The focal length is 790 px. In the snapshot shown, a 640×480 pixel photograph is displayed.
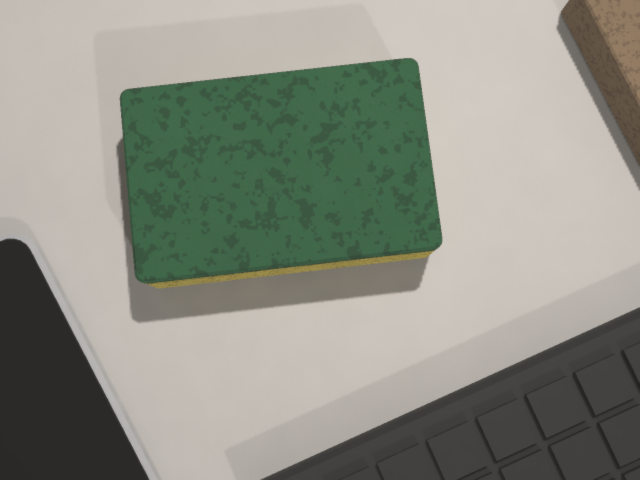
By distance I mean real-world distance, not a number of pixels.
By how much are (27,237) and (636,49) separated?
0.233m

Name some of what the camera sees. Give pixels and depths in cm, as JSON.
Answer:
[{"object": "sponge", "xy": [279, 173], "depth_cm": 27.3}]

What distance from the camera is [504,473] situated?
10.72 inches

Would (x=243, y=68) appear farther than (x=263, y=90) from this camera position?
Yes

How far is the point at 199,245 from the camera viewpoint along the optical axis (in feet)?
0.886

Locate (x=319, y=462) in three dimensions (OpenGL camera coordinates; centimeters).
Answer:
(0.0, -7.7, -27.6)

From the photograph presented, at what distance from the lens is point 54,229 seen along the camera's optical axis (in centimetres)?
30.0

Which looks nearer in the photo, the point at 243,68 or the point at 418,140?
the point at 418,140

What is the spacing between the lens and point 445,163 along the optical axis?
30.4cm

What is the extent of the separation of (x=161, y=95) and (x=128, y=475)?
0.134m

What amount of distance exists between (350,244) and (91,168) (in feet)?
0.352

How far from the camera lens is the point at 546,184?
30.3 centimetres

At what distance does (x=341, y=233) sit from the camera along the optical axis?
0.271 meters

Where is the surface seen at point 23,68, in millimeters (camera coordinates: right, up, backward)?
(-115, 67, -308)

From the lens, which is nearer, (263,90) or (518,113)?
(263,90)

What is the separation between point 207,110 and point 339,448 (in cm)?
12.7

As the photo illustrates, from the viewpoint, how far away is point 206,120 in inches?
10.86

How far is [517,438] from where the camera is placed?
0.899 feet
